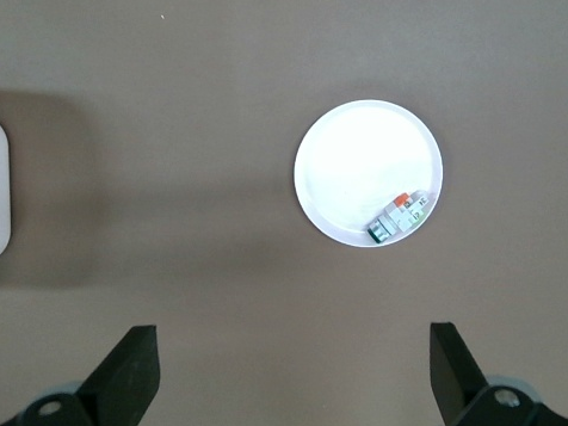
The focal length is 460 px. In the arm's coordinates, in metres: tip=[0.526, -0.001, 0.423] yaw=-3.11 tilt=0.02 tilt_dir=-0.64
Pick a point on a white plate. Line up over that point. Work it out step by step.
White plate: at (368, 153)
Spot straight below the gripper: (319, 176)
Offset right in the image ≈ 0.062 m
Offset up in the image ≈ 0.029 m
Image right, in the arm's axes = (cos(yaw), sin(yaw)) = (cos(-3.11), sin(-3.11)) = (-1.000, -0.032)
Image up, in the arm's axes = (-sin(yaw), cos(yaw)) = (0.032, -1.000)
Move = offset right · image right + offset up · image up = 0.062 · (-1.000, -0.032) + 0.029 · (0.032, -1.000) = (-0.061, -0.031) m
New position = tip + move = (0.526, -0.001) + (-0.061, -0.031) = (0.465, -0.032) m
Distance to move = √((-0.061)² + (-0.031)²) = 0.068 m
Already lined up (within 0.02 m)? 0.068 ≥ 0.02, so no
